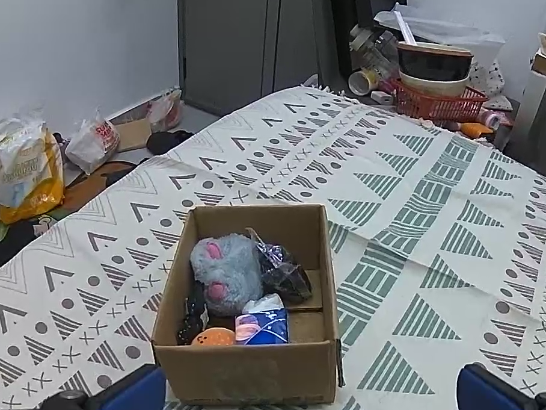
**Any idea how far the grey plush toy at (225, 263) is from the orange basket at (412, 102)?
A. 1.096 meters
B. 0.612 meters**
B

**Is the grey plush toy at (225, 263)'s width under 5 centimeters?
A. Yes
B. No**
B

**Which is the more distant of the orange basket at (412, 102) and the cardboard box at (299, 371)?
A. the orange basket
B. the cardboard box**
A

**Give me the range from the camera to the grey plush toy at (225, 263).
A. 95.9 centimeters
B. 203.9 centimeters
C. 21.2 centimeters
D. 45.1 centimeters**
D

